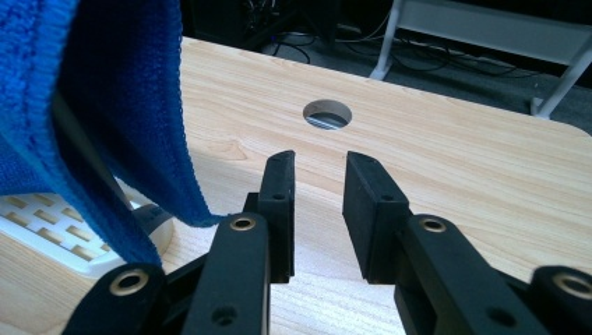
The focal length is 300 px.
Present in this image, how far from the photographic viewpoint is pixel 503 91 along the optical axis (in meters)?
1.488

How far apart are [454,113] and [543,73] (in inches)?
70.74

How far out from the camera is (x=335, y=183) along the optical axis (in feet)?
0.810

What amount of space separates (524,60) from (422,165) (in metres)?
1.823

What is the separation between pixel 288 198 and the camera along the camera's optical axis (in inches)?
3.00

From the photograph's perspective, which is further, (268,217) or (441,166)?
(441,166)

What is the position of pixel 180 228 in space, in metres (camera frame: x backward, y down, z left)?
(-0.216, 0.044, 0.082)

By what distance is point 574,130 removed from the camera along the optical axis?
0.978 feet

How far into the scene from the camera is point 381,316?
0.178 m

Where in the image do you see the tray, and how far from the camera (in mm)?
(63, 233), 196 mm

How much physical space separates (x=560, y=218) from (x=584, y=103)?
5.702 ft

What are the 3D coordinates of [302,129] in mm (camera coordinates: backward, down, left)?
(-292, -37, -7)

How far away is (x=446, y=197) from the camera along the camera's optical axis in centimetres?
23.9

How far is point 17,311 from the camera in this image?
0.177 m

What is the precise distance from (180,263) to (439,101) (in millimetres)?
297

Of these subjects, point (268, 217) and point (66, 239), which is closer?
point (268, 217)

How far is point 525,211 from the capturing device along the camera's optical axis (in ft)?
0.759
